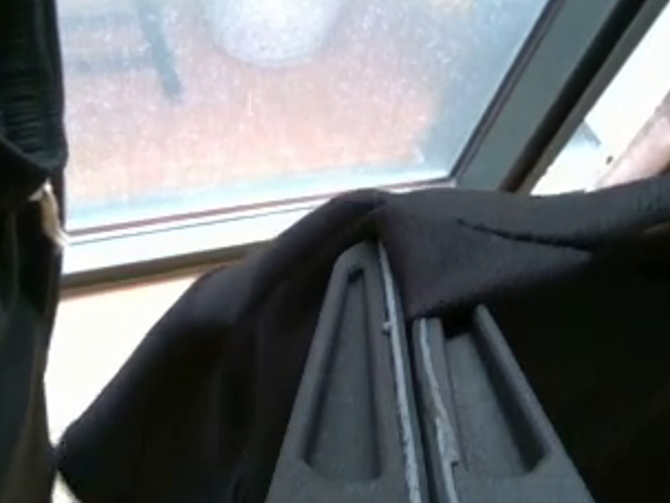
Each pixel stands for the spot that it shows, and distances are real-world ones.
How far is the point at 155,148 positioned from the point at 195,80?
17.0 centimetres

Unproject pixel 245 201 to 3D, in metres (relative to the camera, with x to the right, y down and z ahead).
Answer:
(-0.194, -0.107, 1.578)

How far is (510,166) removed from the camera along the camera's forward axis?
1593 millimetres

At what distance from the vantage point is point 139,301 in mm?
1474

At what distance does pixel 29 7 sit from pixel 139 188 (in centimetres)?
104.0

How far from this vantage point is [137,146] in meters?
1.335

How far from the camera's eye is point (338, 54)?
51.93 inches

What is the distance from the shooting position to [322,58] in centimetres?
131.6

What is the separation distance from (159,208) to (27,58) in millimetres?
1112

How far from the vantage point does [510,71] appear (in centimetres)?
154.0

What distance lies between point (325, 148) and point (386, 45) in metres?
0.276

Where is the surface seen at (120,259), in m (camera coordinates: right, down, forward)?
(-0.431, 0.016, 1.451)

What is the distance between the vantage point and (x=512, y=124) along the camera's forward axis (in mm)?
1571

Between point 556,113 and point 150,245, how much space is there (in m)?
0.877

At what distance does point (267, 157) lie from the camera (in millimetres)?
1489

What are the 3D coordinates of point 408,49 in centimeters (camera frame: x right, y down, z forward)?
(14.0, -38.0, 137.9)

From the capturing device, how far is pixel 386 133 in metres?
1.559
